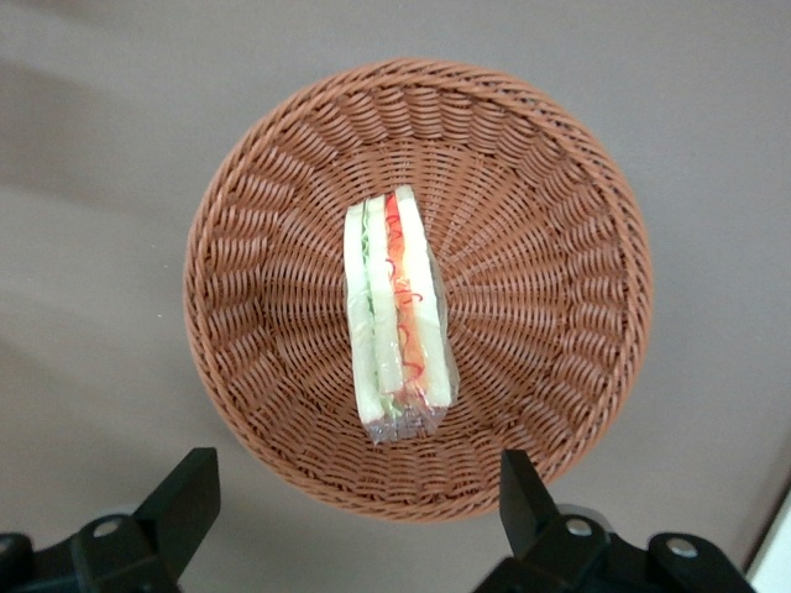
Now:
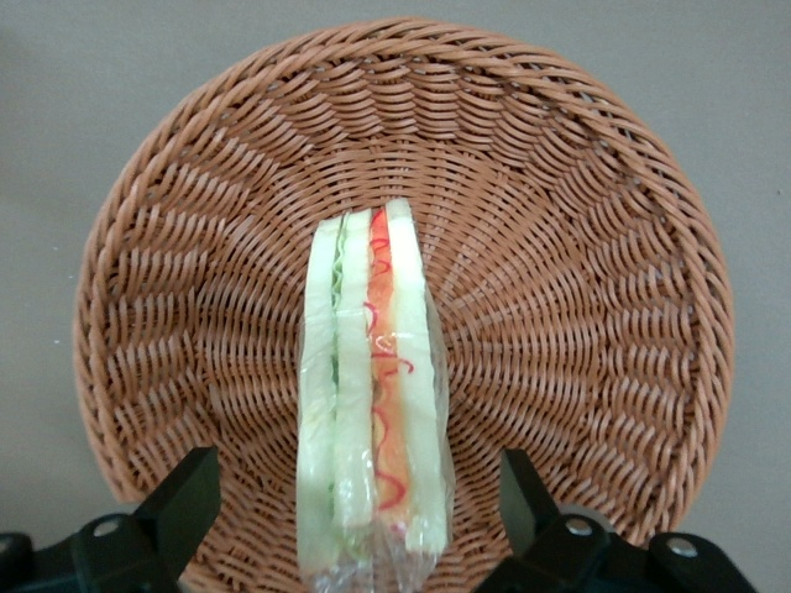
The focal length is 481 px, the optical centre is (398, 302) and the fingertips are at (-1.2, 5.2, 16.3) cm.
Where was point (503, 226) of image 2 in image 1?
[482, 198]
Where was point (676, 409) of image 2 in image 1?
[617, 320]
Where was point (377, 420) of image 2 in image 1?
[401, 331]
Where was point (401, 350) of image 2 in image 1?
[413, 287]
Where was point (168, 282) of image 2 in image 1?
[242, 261]
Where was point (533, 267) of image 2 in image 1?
[507, 227]
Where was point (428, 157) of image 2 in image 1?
[423, 152]
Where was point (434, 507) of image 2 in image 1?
[441, 377]
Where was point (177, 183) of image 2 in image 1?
[246, 189]
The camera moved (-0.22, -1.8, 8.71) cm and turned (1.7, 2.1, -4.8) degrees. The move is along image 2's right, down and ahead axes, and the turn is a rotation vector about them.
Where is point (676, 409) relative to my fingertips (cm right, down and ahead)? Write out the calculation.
Same point in image 1: (617, 320)
Lens distortion: small
Without the rotation = (617, 320) rotated by (-1.7, -2.1, 4.8) degrees = (594, 351)
Parallax in x = 594 - 676 = -82 px
Pixels from centre = 594 - 398 = 196 px
Depth = (focal length × move right - pixels from centre × move ahead) / parallax = (481 × (-0.22) - 196 × 8.71) / (-82) = (-105.82 - 1707.16) / (-82) = -1812.98 / (-82) = 22.1 cm
Right of the camera = (x - centre x) × depth / focal length = (676 - 398) × 22.1 / 481 = 12.8 cm
Down from the camera = (y - centre y) × depth / focal length = (409 - 302) × 22.1 / 481 = 4.9 cm
From the fingertips = (right, down, depth) - fingertips = (12.8, 4.9, 22.1) - (-1.2, 5.2, 16.3) = (14.0, -0.3, 5.8) cm
Between the fingers? no
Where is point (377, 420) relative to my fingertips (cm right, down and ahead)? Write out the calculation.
Same point in image 1: (401, 331)
Lens distortion: small
Without the rotation = (401, 331) rotated by (-1.7, -2.1, 4.8) degrees = (380, 345)
Parallax in y = 345 - 420 = -75 px
Pixels from centre = 345 - 302 = 43 px
Depth = (focal length × move down - pixels from centre × move ahead) / parallax = (481 × (-1.8) - 43 × 8.71) / (-75) = (-865.8 - 374.53) / (-75) = -1240.33 / (-75) = 16.5 cm
Right of the camera = (x - centre x) × depth / focal length = (377 - 398) × 16.5 / 481 = -0.7 cm
Down from the camera = (y - centre y) × depth / focal length = (420 - 302) × 16.5 / 481 = 4.0 cm
From the fingertips = (right, down, depth) - fingertips = (-0.7, 4.0, 16.5) - (-1.2, 5.2, 16.3) = (0.5, -1.2, 0.2) cm
Between the fingers? maybe
